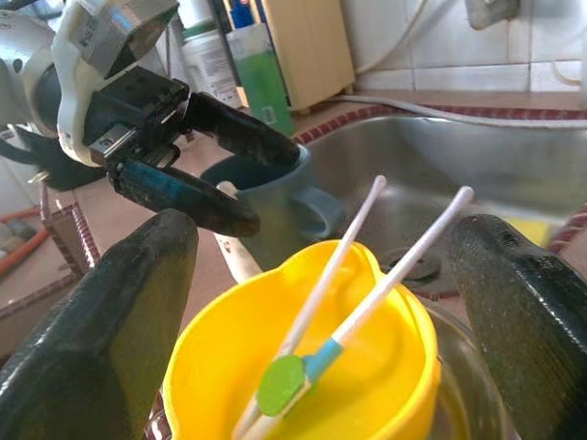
Give me the range from the camera to the spot at (157, 310). Answer: 72 mm
Estimate the camera's range to the spot at (551, 179). Answer: 452 mm
camera to the spot at (482, 138) longer than camera to the spot at (368, 154)? Write 1 for yes and 0 for no. Answer: 0
Depth reading at the spot at (270, 109)? Answer: 596 mm
So is the spot at (547, 349) further from the camera than 30 mm, would you say? Write 1 for yes and 0 for no. Answer: 1
